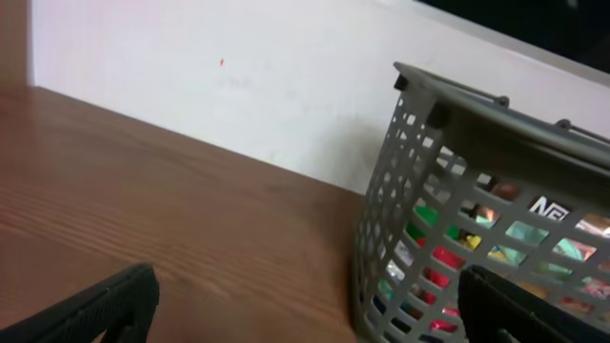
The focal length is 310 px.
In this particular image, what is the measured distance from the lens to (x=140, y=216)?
404 mm

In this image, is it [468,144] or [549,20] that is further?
[549,20]

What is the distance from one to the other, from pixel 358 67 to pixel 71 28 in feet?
1.78

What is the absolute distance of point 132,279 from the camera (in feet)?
0.28

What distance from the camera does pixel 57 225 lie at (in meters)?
0.35

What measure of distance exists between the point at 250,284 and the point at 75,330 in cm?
31.8

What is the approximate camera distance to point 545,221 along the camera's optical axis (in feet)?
0.68

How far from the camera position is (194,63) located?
23.04 inches

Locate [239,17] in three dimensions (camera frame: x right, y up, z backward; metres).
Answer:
(-0.120, 0.275, -0.548)

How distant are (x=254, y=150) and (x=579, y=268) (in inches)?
21.33

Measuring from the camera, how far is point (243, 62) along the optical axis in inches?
22.79

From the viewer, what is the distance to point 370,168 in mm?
653

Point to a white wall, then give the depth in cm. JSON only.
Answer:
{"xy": [238, 86], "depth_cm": 59.8}

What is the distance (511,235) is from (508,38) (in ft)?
1.70

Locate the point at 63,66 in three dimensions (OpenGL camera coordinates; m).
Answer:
(-0.480, 0.208, -0.602)

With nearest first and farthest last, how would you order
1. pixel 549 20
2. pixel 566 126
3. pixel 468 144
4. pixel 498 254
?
pixel 468 144 < pixel 498 254 < pixel 566 126 < pixel 549 20

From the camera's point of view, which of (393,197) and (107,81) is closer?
(393,197)

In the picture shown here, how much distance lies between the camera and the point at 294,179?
0.64 m
